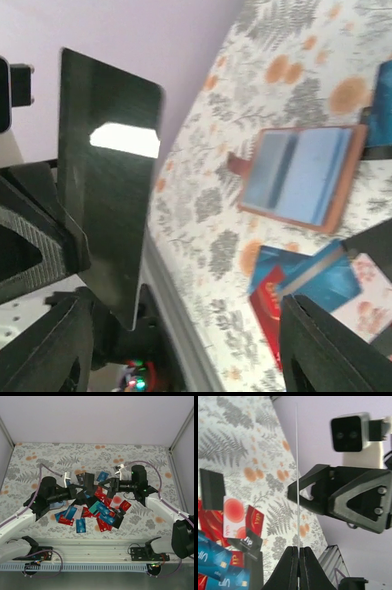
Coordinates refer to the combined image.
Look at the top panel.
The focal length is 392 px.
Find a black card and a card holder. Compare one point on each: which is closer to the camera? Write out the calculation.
Black card: pixel (104, 201), depth ≈ 12.7 cm
Card holder: pixel (300, 177), depth ≈ 39.2 cm
Compare the depths: 12.7 < 39.2
Closer: black card
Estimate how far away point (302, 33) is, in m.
0.491
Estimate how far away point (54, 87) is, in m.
0.673
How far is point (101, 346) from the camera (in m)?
0.476
